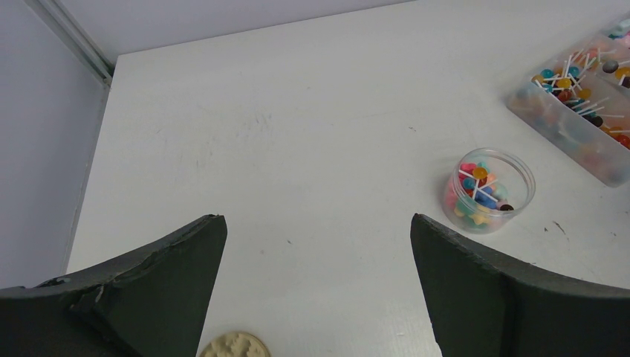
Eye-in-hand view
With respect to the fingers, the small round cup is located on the right.
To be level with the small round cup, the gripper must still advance 0.15 m.
